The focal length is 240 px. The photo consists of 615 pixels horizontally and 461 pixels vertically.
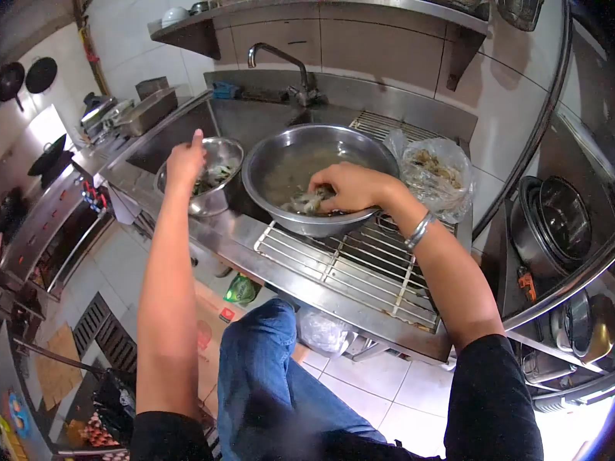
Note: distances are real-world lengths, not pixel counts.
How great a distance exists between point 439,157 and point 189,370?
58.8cm

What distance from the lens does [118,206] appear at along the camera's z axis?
2.501ft

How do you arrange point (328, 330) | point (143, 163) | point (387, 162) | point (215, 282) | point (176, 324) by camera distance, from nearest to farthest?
point (176, 324), point (328, 330), point (387, 162), point (143, 163), point (215, 282)

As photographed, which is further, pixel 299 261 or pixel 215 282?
pixel 215 282

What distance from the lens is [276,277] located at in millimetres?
389

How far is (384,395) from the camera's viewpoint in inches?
33.68

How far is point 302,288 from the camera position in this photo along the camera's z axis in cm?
37.7

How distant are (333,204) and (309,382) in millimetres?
416

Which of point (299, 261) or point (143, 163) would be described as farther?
point (143, 163)

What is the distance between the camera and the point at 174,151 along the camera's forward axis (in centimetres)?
36.6

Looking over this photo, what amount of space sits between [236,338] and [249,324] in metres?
0.057

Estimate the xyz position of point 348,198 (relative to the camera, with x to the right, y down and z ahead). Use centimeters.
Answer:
(6.1, -4.8, 34.9)

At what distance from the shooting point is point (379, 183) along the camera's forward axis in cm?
31.5

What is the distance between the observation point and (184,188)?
335mm

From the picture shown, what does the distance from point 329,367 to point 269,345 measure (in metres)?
0.673

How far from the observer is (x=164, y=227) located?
0.986 ft

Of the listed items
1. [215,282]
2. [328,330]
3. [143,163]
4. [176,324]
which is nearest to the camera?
[176,324]

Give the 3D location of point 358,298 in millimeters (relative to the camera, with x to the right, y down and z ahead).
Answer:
(84, 109, 367)

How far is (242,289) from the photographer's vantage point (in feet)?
3.540

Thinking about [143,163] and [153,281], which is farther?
[143,163]

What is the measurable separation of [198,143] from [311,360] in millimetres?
1023

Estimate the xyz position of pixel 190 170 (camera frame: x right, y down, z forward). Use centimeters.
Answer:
(-18.9, -9.8, 34.4)

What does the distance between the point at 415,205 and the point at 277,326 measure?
0.417m
